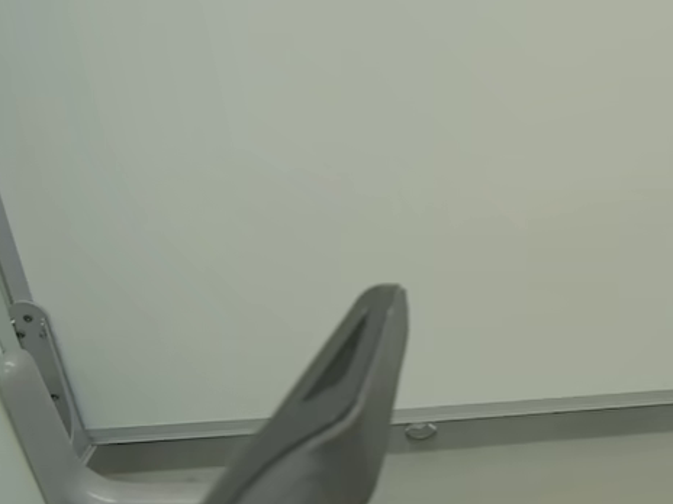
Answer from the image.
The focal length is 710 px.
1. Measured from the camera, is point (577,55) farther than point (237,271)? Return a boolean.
False
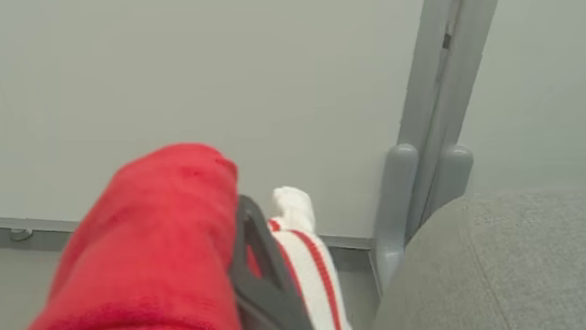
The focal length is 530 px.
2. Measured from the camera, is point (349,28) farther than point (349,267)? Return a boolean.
False
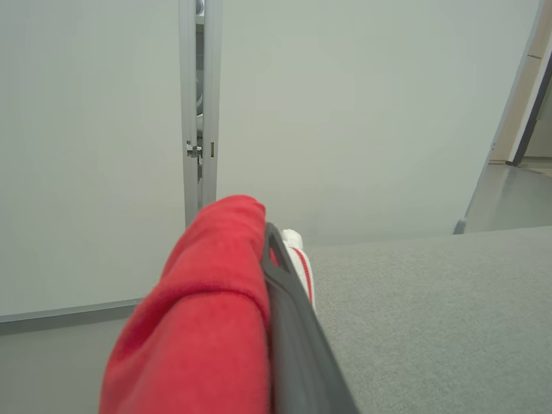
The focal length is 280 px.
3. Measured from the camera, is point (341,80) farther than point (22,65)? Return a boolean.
True
